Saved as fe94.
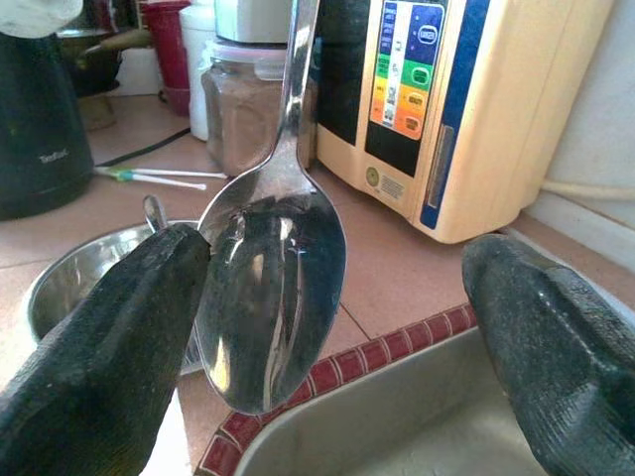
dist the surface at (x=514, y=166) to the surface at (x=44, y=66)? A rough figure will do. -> about 0.43 m
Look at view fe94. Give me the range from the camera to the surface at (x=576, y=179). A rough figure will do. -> about 0.39 m
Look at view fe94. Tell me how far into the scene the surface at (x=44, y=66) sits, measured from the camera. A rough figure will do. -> about 0.35 m
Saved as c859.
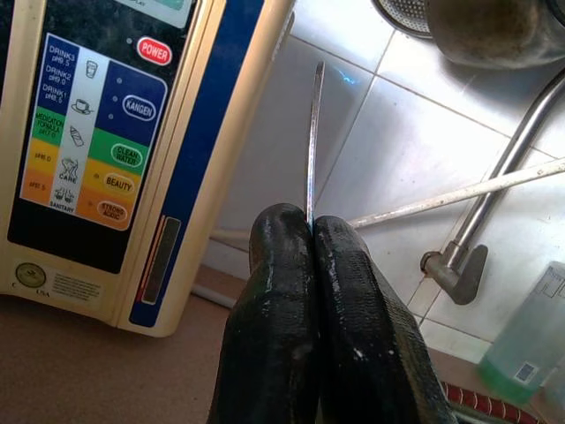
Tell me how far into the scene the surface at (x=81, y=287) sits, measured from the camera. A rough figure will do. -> about 0.24 m
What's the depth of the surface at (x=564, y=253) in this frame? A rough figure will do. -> about 0.45 m
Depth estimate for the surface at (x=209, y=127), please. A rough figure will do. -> about 0.22 m
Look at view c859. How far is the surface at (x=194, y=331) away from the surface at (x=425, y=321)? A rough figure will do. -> about 0.31 m
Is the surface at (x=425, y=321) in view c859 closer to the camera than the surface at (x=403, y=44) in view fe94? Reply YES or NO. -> NO
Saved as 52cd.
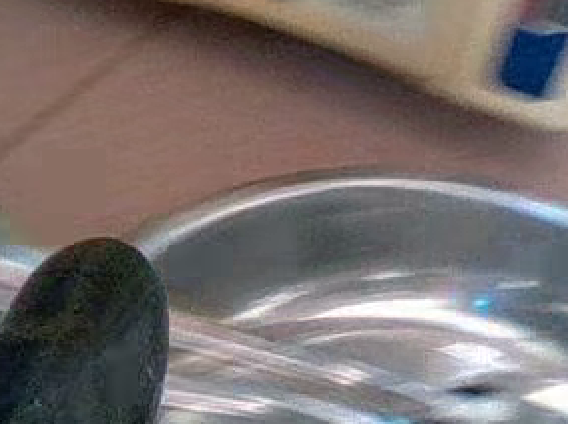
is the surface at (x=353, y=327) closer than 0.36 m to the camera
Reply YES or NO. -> YES
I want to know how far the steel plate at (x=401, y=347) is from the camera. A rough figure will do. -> about 0.17 m
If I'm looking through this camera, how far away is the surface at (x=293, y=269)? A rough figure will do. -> about 0.18 m
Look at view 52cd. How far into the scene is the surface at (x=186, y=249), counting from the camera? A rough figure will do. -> about 0.16 m
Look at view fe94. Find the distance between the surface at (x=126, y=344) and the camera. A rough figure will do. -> about 0.06 m
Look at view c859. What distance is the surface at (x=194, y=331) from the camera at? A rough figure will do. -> about 0.32 m
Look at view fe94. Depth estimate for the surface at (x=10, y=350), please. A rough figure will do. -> about 0.25 m
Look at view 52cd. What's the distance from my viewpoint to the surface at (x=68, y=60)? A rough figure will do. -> about 0.24 m
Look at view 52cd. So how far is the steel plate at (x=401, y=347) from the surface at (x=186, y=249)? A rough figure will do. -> about 0.05 m
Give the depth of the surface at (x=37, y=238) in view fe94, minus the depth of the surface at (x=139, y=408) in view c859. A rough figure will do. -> 0.12 m
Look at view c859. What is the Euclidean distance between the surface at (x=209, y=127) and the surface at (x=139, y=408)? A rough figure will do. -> about 0.19 m
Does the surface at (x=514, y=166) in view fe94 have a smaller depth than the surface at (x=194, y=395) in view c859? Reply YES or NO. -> NO
